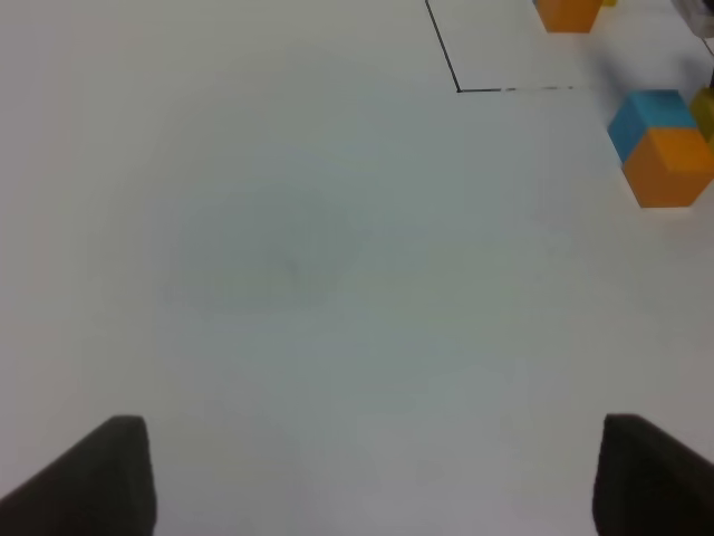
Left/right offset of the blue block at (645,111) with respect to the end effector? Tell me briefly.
Probably 19.4 cm to the right.
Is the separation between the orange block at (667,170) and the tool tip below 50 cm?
yes
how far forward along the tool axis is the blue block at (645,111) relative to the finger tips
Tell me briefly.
The blue block at (645,111): 37.5 cm.
